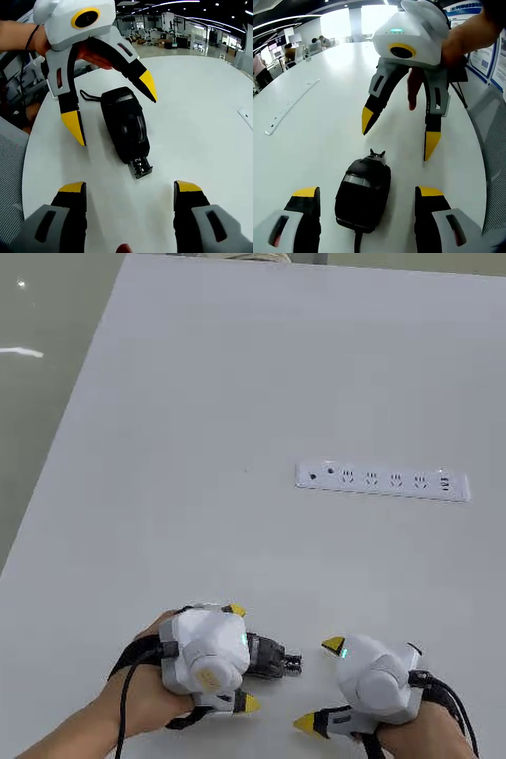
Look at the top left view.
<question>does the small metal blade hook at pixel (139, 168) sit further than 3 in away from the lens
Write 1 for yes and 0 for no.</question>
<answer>1</answer>
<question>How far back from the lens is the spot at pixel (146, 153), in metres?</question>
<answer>0.146 m.</answer>
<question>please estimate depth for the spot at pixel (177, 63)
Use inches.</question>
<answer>15.6 in.</answer>
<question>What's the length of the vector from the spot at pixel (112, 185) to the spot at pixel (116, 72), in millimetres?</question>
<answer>371 mm.</answer>
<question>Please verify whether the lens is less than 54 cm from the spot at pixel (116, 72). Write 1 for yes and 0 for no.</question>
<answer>1</answer>
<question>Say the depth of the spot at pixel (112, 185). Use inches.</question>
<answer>5.5 in.</answer>
